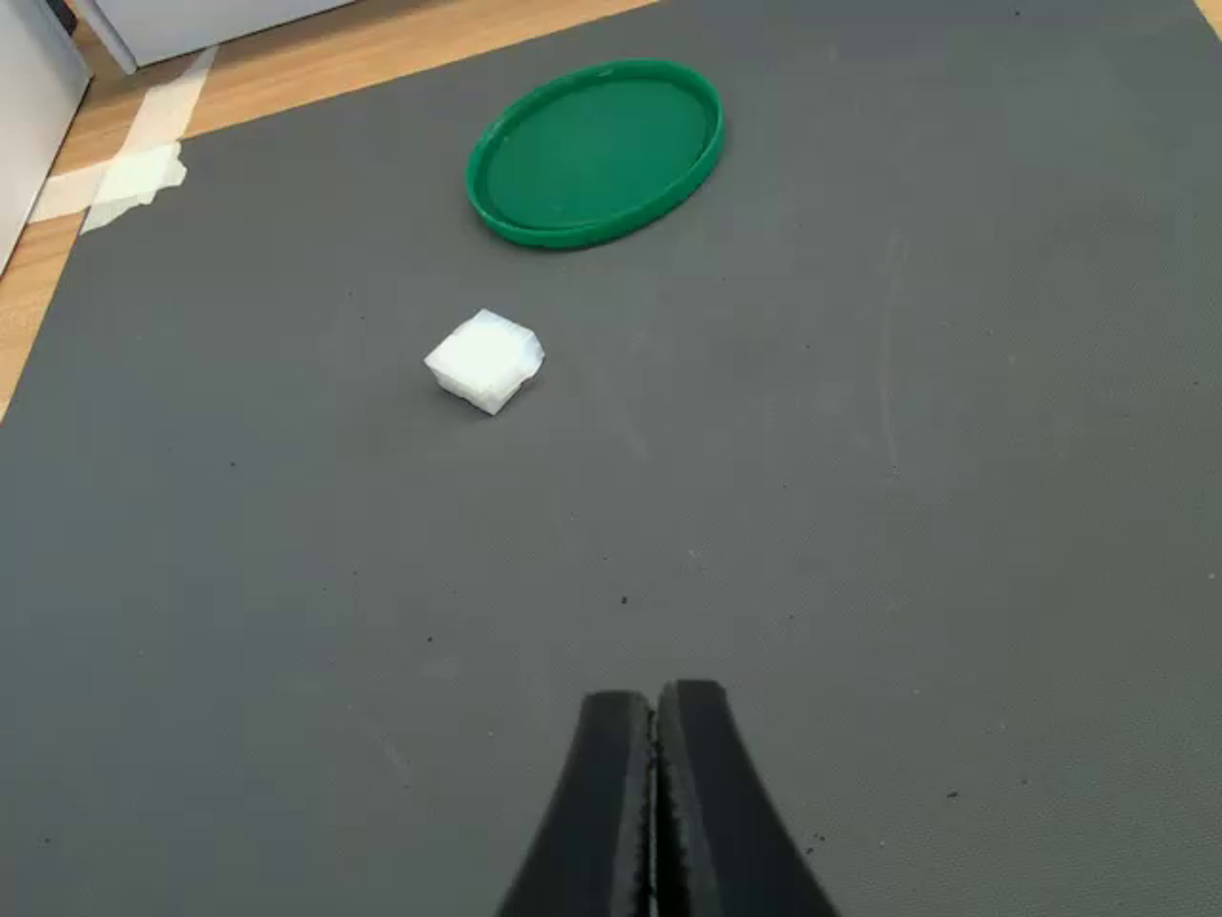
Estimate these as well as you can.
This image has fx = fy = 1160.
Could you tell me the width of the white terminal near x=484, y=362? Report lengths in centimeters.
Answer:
2.6 centimeters.
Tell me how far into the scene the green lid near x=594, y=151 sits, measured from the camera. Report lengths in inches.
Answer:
14.8 inches.
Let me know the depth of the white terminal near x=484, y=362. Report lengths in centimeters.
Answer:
31.7 centimeters.
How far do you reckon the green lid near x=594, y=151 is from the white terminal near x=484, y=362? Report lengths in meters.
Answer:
0.098 meters.
